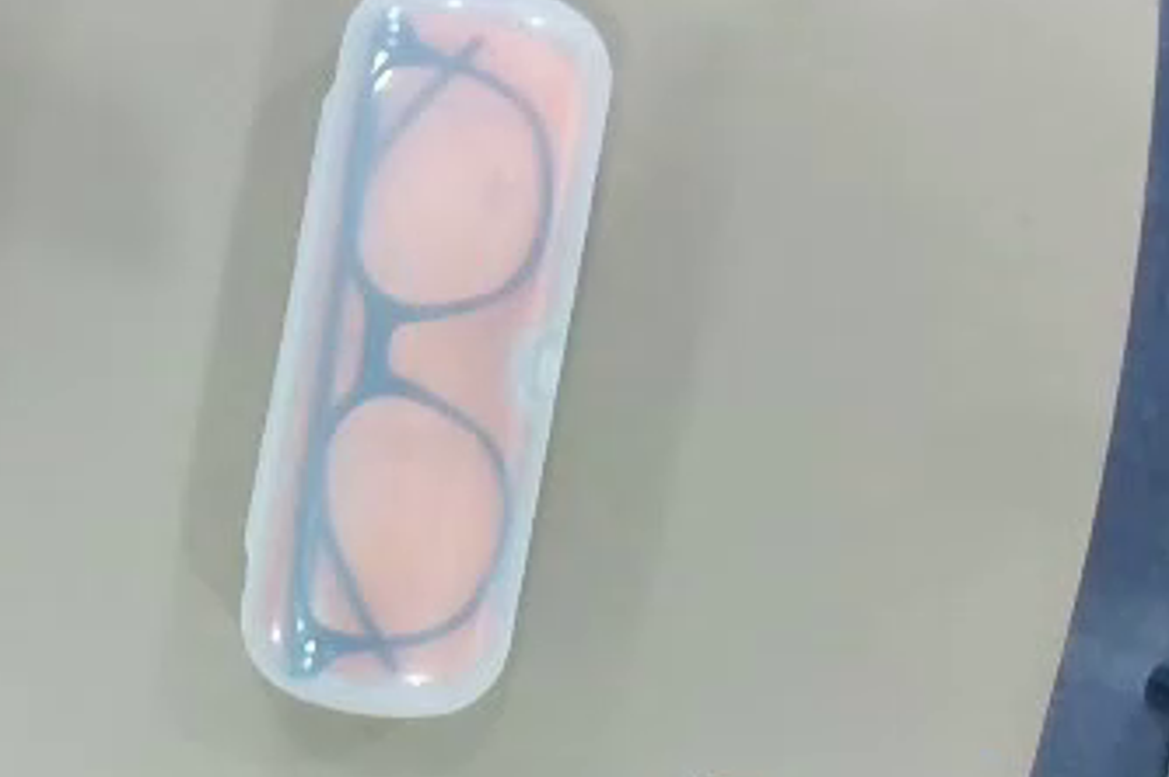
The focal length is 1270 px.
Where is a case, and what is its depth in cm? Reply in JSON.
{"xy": [428, 341], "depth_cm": 29.0}
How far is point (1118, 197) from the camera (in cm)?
30.8
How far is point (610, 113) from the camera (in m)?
0.290
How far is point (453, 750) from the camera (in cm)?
30.2
